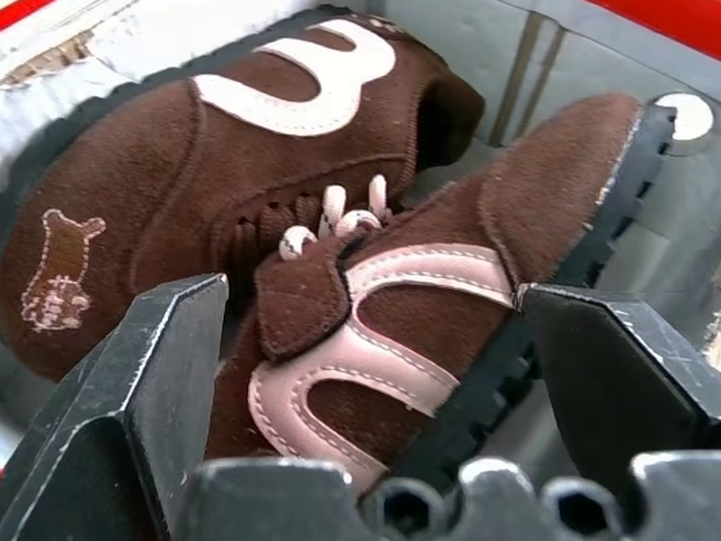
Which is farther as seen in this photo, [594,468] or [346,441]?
[346,441]

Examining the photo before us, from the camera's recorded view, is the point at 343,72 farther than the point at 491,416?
Yes

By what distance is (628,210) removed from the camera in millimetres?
127

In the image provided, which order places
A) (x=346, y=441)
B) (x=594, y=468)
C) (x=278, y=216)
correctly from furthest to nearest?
(x=278, y=216), (x=346, y=441), (x=594, y=468)

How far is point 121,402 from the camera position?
59mm

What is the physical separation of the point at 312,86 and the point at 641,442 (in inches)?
5.88

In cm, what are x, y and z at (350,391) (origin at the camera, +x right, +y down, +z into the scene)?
(-0.2, 2.5, 11.2)

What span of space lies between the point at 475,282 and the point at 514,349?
0.053ft

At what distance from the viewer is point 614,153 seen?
0.431ft

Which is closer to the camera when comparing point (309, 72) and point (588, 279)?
point (588, 279)

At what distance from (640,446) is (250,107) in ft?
0.47

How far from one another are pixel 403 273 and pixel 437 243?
1.1 cm

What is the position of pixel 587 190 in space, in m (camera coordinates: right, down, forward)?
(0.052, -0.019, 0.126)

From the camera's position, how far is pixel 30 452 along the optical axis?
5.5 centimetres

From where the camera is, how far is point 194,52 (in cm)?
19.1

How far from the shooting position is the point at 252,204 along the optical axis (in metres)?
0.16

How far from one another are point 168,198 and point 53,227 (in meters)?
0.03

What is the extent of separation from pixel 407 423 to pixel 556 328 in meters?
0.04

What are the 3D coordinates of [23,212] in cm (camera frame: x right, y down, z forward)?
(-9.4, -1.6, 14.4)

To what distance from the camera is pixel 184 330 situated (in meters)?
0.08

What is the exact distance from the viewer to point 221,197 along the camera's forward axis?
0.524 feet

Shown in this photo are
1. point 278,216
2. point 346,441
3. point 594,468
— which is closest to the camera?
point 594,468

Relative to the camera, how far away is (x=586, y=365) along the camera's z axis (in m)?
0.08
